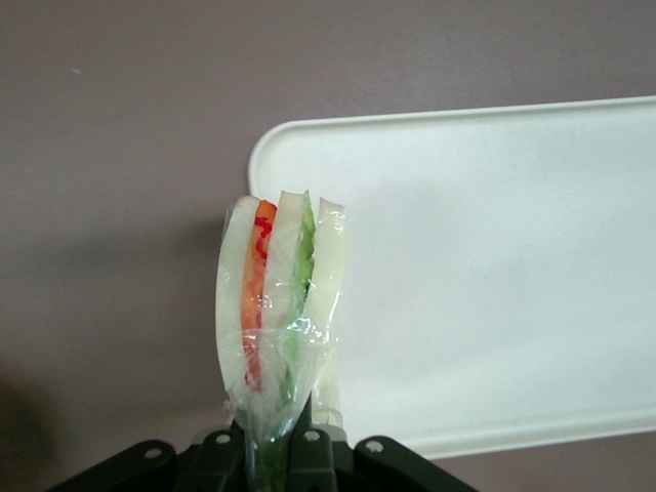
Say the depth of the point at (93, 345).
1) 6.4 cm 2) 29.1 cm 3) 13.6 cm
=> 2)
Which is the more distant of the point at (319, 473) and the point at (488, 188)?
1) the point at (319, 473) 2) the point at (488, 188)
=> 2)
Would you say the point at (244, 17) or the point at (532, 422) is farther from the camera?
1) the point at (244, 17) 2) the point at (532, 422)
=> 2)
What distance separates the point at (475, 95) from the camera?
1) 27.8 cm 2) 54.7 cm
=> 1)
